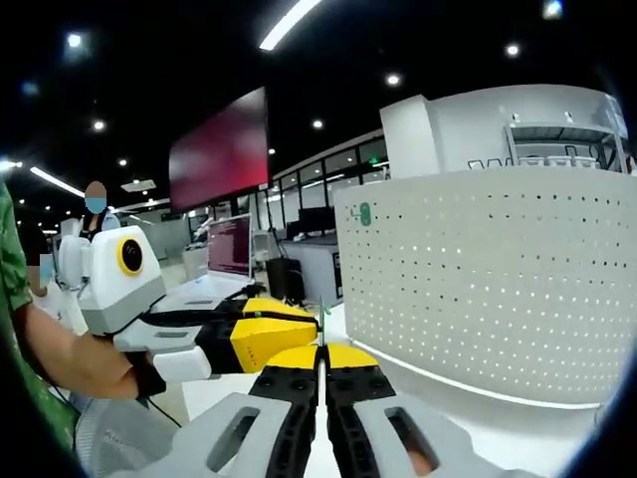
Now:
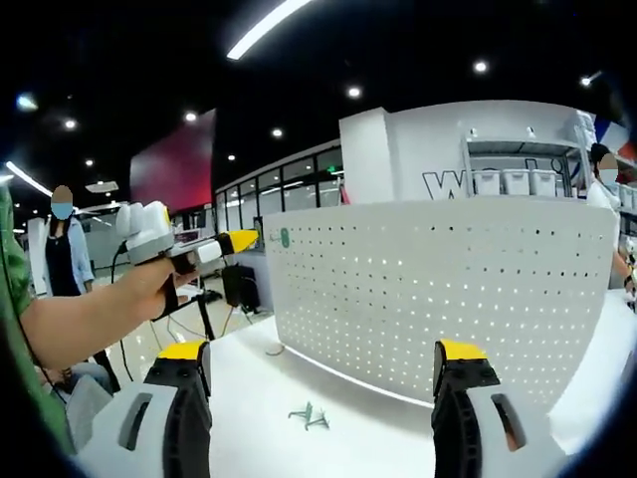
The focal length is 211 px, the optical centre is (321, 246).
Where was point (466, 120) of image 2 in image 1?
[506, 107]
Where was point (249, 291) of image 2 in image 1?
[295, 284]
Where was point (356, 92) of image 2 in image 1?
[395, 80]
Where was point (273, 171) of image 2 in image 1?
[314, 164]
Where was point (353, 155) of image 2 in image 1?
[398, 144]
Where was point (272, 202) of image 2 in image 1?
[315, 196]
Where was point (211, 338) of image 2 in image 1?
hidden
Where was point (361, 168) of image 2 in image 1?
[407, 157]
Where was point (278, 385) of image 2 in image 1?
hidden
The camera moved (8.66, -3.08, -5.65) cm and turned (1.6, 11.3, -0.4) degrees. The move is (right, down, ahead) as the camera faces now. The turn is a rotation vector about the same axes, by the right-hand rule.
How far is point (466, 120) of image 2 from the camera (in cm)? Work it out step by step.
Match in image 1: (506, 107)
Lens distortion: too large to triangulate
Depth: about 184.0 cm
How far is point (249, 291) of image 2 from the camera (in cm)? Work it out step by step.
Match in image 1: (295, 284)
Lens distortion: small
With the camera's turn undone = (295, 284) rotated by (-1.6, -11.3, 0.4) degrees = (251, 292)
Parallax in x = 251 - 249 = 2 px, too small to triangulate
Depth: about 258.4 cm
